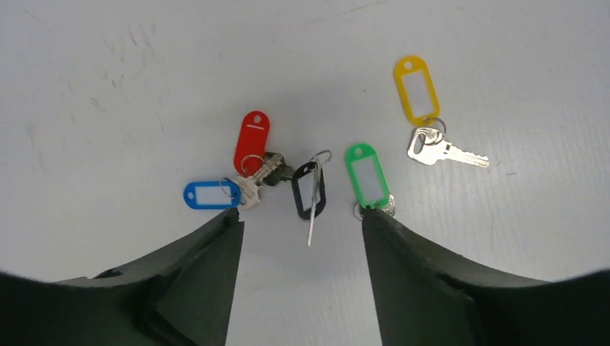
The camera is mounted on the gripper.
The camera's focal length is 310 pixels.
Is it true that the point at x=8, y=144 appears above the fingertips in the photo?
Yes.
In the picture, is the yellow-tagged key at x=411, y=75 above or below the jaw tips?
The yellow-tagged key at x=411, y=75 appears above the jaw tips in the picture.
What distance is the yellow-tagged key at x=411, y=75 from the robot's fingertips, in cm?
roughly 13.3 cm
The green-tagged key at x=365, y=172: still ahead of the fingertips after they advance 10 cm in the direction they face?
no
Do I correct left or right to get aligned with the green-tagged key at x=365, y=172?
The answer is right.
